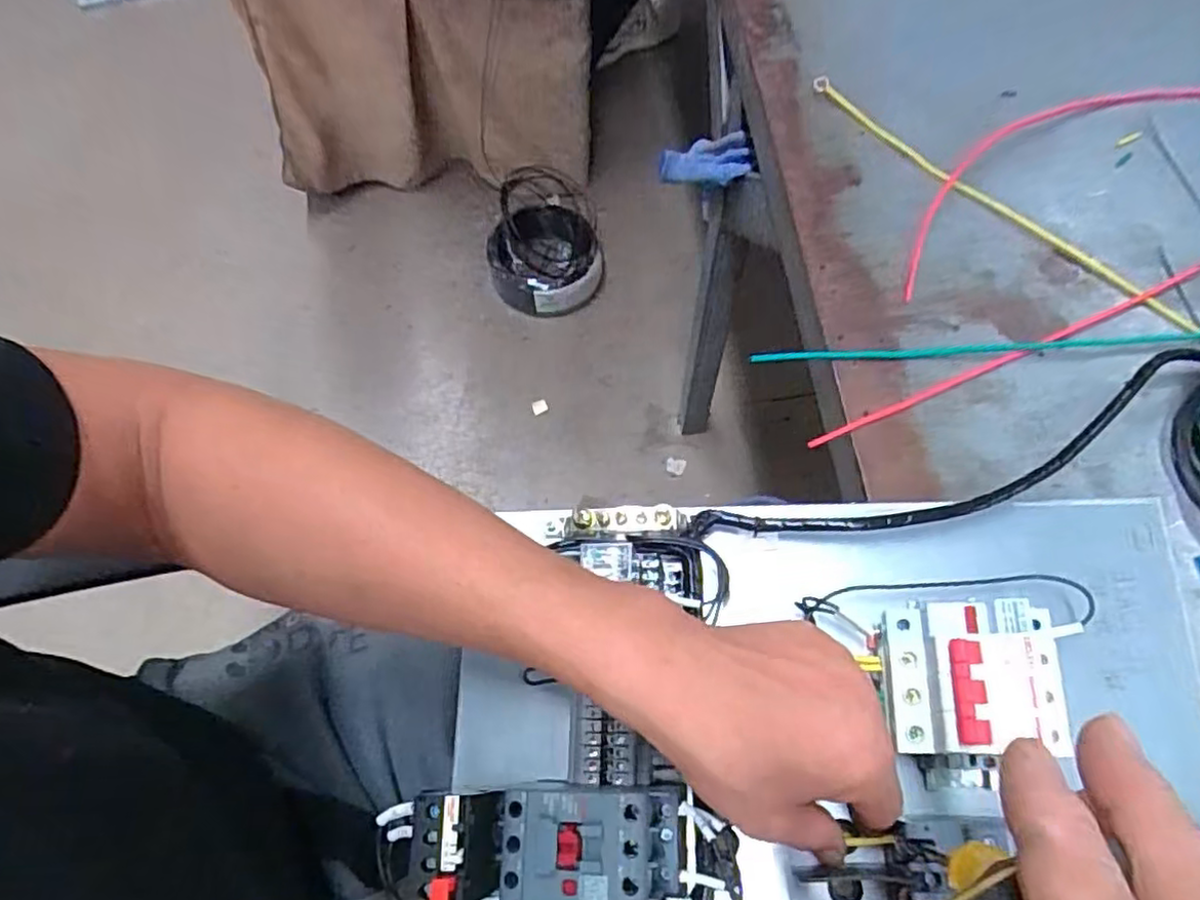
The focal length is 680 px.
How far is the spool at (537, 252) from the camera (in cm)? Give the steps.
Edges: (545, 169), (545, 318)
True size ≈ 25.8 cm
Size in pixels = 318 - 169 = 149 px
Distance = focal length · true size / size in pixels = 680 · 25.8 / 149 = 117.7 cm
